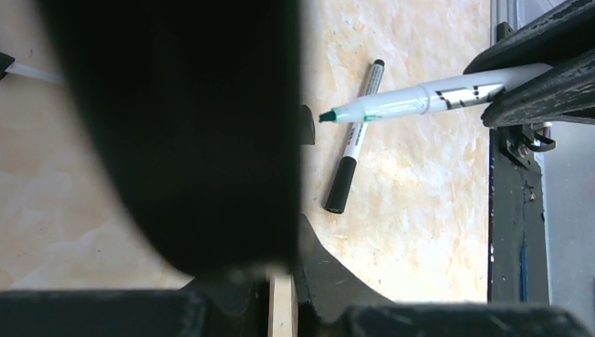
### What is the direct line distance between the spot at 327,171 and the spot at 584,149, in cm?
roughly 60.0 centimetres

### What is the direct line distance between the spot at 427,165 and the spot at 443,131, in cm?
roughly 5.1 centimetres

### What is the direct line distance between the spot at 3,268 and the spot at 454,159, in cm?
roughly 35.6 centimetres

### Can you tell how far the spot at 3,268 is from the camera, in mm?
Maybe 143 millimetres.

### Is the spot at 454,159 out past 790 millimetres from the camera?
No

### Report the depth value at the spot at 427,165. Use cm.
34.9 centimetres.

